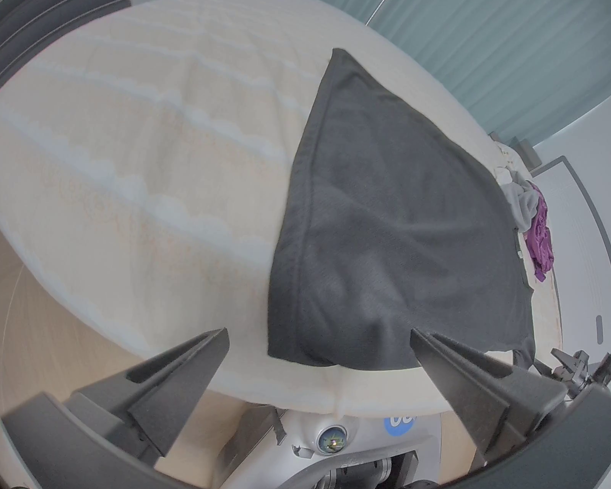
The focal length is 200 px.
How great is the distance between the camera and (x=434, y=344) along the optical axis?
7.1 cm

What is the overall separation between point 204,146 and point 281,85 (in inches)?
4.75

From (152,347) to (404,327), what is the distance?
15.9 centimetres

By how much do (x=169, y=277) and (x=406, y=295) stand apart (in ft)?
0.516

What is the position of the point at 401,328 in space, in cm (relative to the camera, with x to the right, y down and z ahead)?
(6.9, 6.2, 13.0)

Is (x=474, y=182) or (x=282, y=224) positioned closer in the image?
(x=282, y=224)

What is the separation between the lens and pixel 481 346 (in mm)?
163

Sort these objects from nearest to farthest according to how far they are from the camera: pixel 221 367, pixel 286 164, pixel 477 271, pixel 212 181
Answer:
pixel 221 367, pixel 212 181, pixel 286 164, pixel 477 271

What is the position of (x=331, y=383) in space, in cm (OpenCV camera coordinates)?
(1.5, 8.8, 11.0)

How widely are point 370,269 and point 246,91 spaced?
0.615 ft

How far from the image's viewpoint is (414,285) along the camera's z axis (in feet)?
0.481

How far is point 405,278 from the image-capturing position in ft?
0.477

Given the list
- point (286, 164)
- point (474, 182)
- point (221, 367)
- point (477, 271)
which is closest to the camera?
point (221, 367)

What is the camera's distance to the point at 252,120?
14.2 centimetres

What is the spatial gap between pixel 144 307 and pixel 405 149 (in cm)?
29.3

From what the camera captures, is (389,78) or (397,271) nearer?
(397,271)

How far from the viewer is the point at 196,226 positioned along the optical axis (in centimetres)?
10.3

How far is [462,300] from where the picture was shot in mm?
167

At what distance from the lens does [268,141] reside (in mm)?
141

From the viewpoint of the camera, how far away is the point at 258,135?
0.139 meters

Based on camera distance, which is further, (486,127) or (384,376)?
(486,127)

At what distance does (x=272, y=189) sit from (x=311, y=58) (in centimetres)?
26.0

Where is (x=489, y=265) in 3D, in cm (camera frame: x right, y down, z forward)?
(27.7, 3.5, 22.7)
